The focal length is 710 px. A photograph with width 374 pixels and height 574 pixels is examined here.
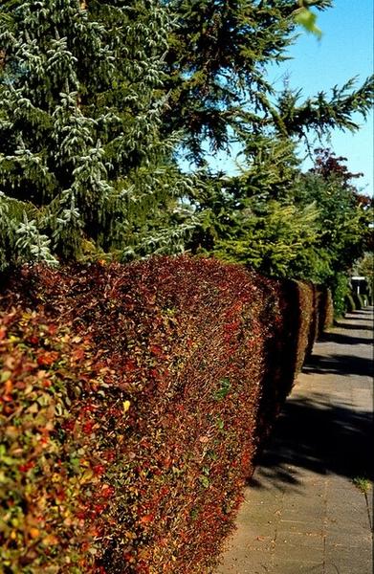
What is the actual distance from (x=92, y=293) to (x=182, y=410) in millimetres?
810

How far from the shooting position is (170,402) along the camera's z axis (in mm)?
3154

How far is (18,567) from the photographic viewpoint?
1.53m

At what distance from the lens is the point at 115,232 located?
11.0m

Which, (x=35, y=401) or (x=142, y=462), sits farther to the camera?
(x=142, y=462)

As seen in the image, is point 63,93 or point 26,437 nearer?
point 26,437

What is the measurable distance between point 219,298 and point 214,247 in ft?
26.4

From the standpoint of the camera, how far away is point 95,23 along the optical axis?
10.2 metres

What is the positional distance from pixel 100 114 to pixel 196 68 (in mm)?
3945

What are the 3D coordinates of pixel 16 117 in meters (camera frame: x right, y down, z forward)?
(-2.42, -2.41, 10.12)

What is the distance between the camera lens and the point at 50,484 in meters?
1.71

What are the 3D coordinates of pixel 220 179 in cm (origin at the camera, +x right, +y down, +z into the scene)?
(61, -196, 1296)

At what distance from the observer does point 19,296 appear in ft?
8.27

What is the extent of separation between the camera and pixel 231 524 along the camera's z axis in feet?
18.1

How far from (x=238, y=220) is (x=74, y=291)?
32.5ft

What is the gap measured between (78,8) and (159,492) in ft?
28.9

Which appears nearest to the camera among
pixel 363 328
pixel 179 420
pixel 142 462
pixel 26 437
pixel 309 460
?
pixel 26 437

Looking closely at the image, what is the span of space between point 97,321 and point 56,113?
7794 millimetres

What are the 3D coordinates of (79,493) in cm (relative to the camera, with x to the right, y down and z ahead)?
(-28, 54, 188)

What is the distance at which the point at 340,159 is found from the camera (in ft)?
147

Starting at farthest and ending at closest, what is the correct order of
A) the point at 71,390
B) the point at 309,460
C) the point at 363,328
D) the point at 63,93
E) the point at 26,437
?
1. the point at 363,328
2. the point at 63,93
3. the point at 309,460
4. the point at 71,390
5. the point at 26,437

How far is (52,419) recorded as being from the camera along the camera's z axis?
66.9 inches

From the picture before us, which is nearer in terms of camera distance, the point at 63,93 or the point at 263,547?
the point at 263,547
